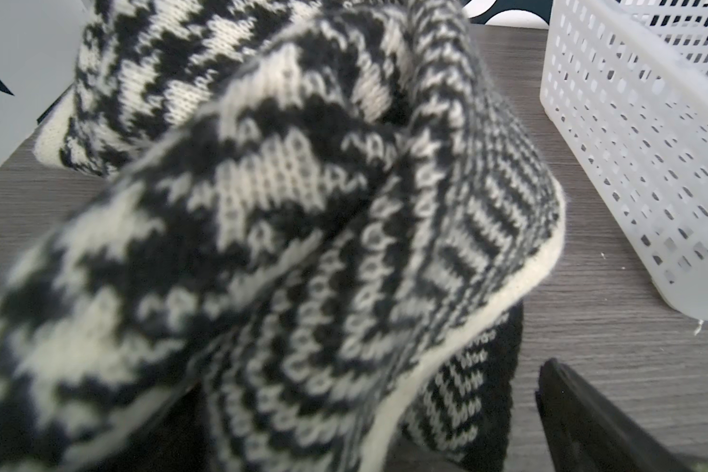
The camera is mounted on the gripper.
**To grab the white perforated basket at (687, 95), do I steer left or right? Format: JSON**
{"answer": "right"}

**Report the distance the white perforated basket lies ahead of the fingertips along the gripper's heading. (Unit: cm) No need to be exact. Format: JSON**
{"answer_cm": 8}

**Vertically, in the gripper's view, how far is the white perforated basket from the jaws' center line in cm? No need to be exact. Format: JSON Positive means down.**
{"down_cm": -7}

